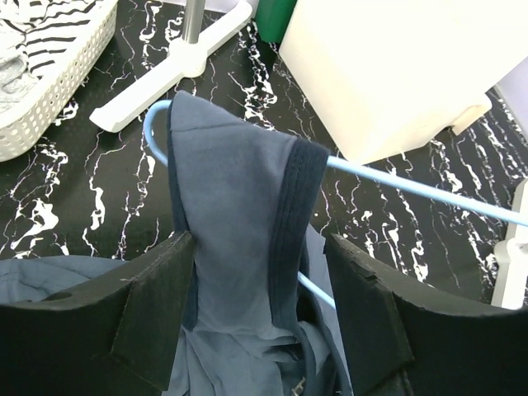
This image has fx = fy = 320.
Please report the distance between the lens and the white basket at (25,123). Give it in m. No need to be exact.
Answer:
approx. 0.33m
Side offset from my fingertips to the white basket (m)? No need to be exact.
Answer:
0.25m to the left
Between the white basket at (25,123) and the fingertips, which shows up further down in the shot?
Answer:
the fingertips
